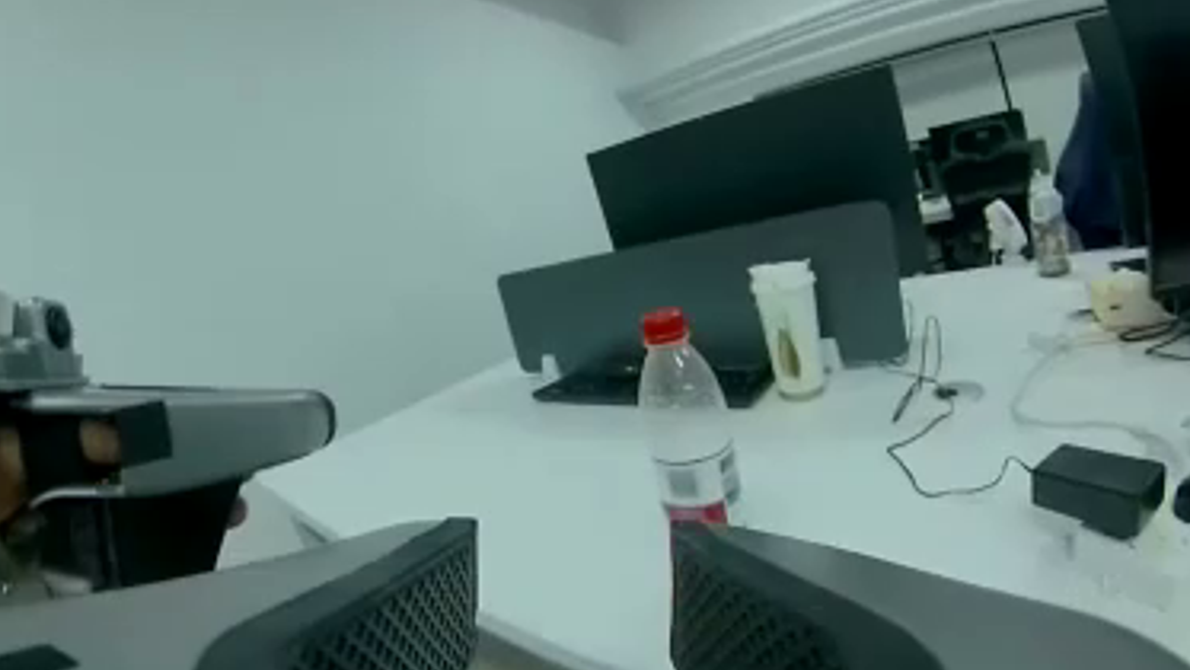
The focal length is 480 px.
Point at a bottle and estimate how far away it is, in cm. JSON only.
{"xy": [684, 413], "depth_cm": 32.0}
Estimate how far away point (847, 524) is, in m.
0.372
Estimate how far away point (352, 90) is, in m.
1.729
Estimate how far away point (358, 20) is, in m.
1.791
